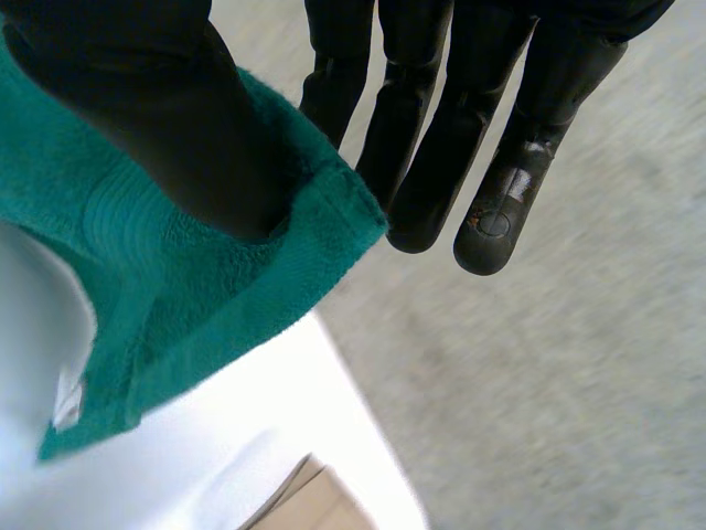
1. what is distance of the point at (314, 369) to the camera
71.3 centimeters
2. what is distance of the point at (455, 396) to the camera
71.8 centimeters
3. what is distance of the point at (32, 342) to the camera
38.1 centimeters
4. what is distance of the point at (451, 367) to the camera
71.8 centimeters
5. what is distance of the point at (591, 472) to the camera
63.9 centimeters
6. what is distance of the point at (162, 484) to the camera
40.5 centimeters
